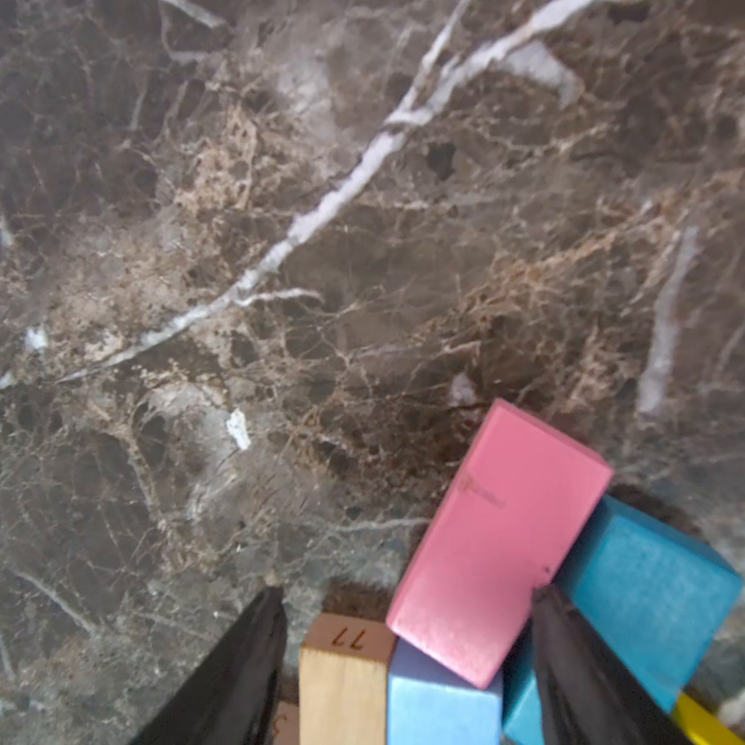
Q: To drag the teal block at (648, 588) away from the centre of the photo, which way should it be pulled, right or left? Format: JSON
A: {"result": "right"}
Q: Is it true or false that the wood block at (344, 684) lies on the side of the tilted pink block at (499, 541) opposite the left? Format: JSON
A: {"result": "false"}
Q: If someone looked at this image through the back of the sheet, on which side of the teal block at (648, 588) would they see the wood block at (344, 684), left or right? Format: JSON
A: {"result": "right"}
